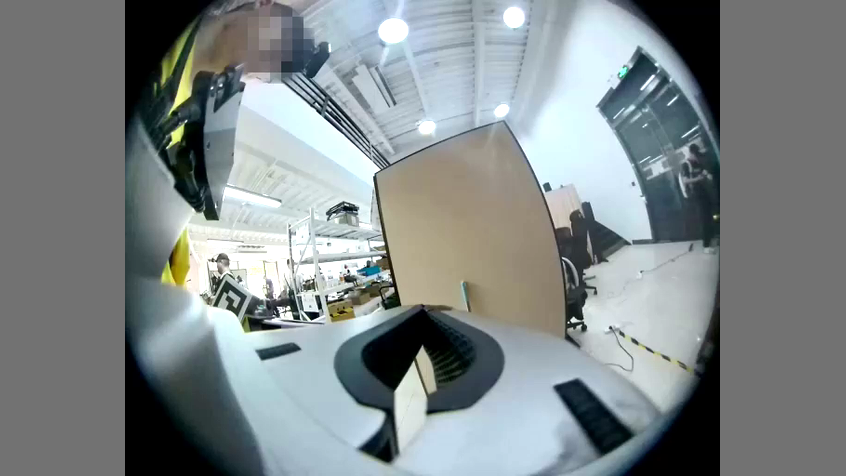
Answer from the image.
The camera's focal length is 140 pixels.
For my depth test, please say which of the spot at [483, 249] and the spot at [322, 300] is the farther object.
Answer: the spot at [322, 300]
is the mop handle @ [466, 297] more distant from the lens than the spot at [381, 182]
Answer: no
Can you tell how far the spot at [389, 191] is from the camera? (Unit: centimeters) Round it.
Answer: 82 cm
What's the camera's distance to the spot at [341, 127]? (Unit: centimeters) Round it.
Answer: 188 cm
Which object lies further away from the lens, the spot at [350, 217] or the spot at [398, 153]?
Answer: the spot at [398, 153]
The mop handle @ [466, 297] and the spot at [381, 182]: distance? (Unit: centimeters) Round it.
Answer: 83 cm
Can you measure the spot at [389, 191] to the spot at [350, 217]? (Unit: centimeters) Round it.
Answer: 177 cm
